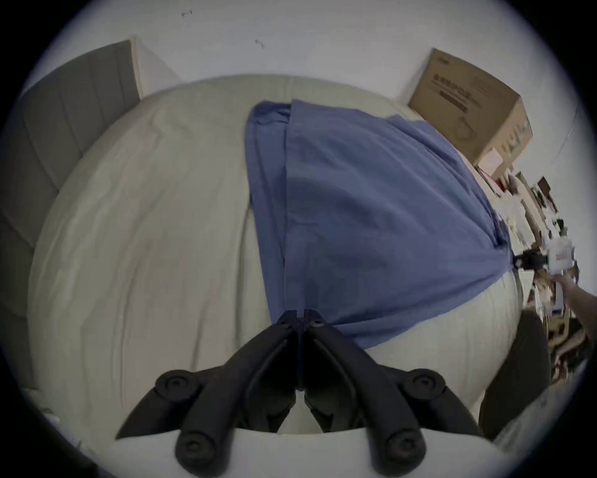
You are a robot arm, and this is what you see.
Along the optical axis, the spot at (392, 245) is offset behind the spot at (300, 270) by 26 mm.
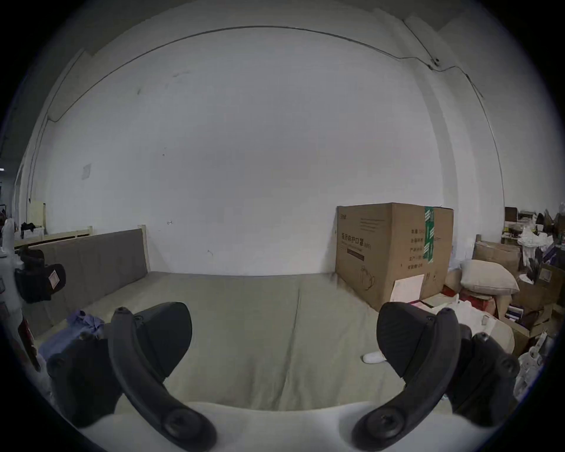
Along the optical axis, the spot at (261, 153) is offset behind the spot at (350, 359) by 726 mm.
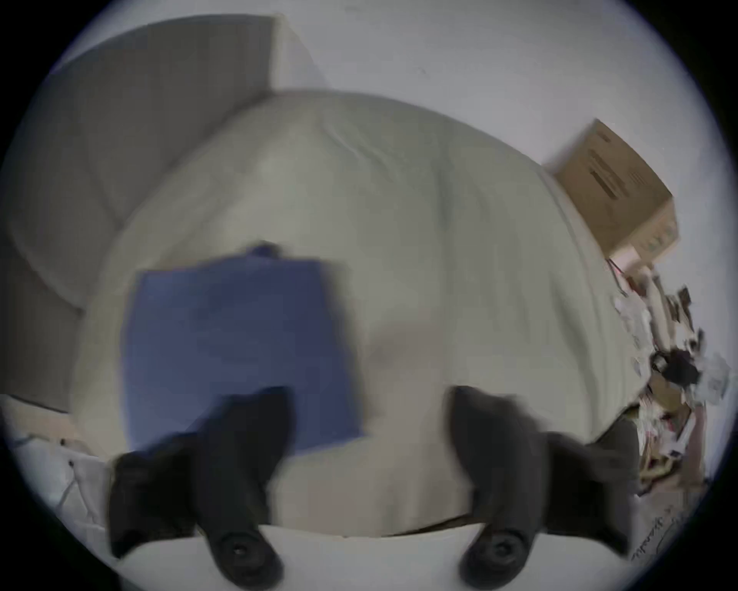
Along the optical axis, the spot at (301, 130) is offset behind the spot at (322, 272) by 103 mm.
